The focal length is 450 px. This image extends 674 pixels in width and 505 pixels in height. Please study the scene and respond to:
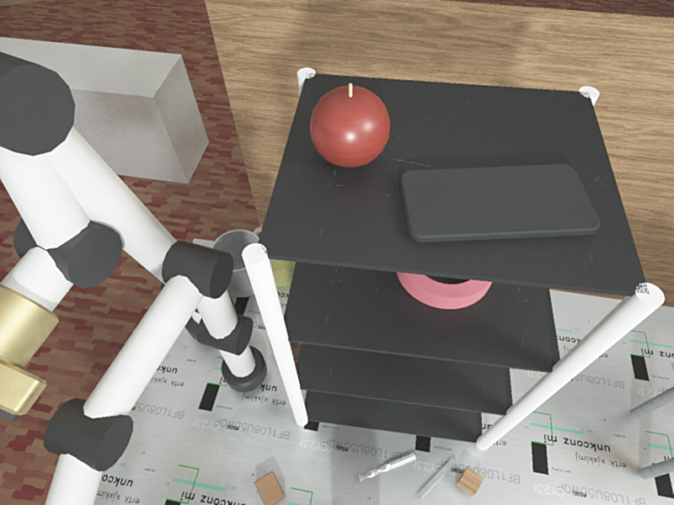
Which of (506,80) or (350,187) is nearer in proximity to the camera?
(350,187)

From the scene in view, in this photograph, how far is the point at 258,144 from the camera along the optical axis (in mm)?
1129

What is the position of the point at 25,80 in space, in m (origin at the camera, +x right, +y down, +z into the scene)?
(-0.227, -0.126, 0.330)

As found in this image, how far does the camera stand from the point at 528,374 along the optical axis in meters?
0.756

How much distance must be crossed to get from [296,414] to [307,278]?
262mm

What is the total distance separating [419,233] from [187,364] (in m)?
0.577

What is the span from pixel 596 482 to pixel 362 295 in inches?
19.17

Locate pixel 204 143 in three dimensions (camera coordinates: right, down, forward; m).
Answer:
(-0.647, -0.532, 2.208)

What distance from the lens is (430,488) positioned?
654 mm

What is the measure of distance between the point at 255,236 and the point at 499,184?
0.531m

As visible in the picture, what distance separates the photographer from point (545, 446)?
69.1 centimetres

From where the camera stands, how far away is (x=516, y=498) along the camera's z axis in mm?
651

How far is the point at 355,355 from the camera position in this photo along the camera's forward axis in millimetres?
612

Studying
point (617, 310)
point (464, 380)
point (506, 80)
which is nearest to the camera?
point (617, 310)

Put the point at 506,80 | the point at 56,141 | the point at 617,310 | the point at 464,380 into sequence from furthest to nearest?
the point at 506,80, the point at 464,380, the point at 56,141, the point at 617,310

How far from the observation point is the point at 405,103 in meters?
0.436

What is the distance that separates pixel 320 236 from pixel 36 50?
2.156 m

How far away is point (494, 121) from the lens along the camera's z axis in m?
0.419

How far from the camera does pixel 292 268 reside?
81.4 centimetres

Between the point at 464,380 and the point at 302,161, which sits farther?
the point at 464,380

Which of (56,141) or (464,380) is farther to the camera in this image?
(464,380)

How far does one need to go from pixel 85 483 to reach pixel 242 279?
0.414m

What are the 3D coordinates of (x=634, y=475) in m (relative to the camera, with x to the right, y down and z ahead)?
(0.439, 0.328, 0.667)
